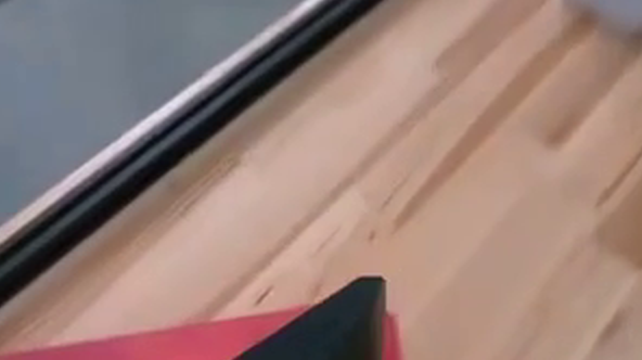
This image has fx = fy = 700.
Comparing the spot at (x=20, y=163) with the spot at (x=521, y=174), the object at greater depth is the spot at (x=20, y=163).
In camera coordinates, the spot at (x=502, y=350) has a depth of 38.3 cm.
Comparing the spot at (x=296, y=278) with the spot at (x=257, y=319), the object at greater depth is the spot at (x=296, y=278).
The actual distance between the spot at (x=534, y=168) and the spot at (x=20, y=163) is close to 127.0 cm.
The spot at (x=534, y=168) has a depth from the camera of 44.7 cm.
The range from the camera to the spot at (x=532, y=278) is 40.4 cm.
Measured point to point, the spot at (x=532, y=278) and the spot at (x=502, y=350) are 4.9 cm apart.
